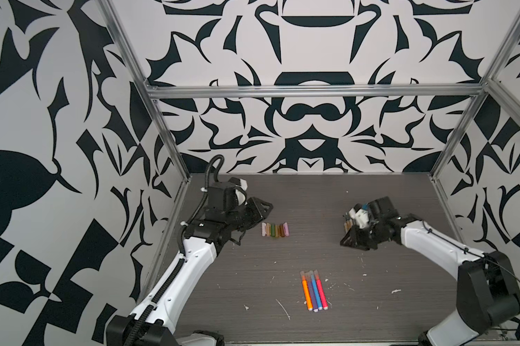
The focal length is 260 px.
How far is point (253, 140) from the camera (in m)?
1.14
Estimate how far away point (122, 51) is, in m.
0.83
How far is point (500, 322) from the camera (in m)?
0.46
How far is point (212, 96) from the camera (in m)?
0.99
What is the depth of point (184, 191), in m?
1.22
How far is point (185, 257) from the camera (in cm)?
50.0
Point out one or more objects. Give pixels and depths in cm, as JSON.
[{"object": "aluminium frame crossbar", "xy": [234, 90], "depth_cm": 95.8}]
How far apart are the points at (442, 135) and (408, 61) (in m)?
0.38
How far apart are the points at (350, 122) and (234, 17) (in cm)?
54.5
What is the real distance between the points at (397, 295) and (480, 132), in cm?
67.3
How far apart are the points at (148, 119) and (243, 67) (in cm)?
42.9
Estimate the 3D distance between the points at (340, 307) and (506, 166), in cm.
70.5
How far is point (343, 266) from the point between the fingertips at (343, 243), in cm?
10.6
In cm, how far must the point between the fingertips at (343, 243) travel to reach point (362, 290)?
17.1
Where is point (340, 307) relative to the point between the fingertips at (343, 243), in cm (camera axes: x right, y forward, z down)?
-1.6, -3.6, 19.9
